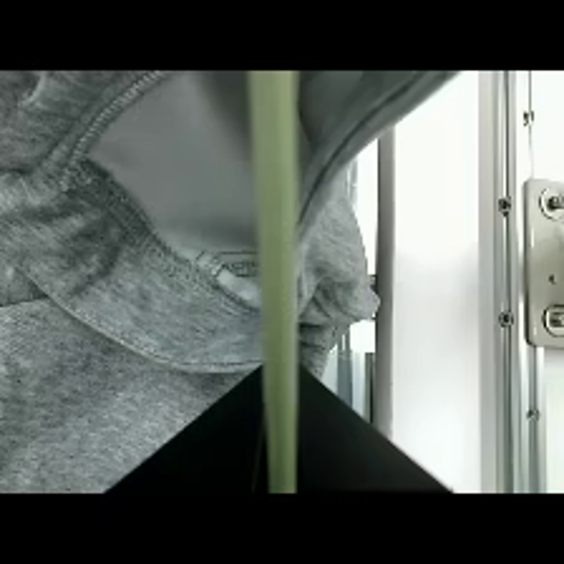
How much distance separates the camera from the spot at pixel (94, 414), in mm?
243 millimeters
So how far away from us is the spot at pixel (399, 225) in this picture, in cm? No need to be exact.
33 centimeters
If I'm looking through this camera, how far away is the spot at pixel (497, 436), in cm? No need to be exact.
35 centimeters
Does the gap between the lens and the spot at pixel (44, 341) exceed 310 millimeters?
No
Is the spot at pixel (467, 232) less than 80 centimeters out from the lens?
Yes
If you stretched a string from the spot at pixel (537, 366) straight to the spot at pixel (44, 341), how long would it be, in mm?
273 millimeters
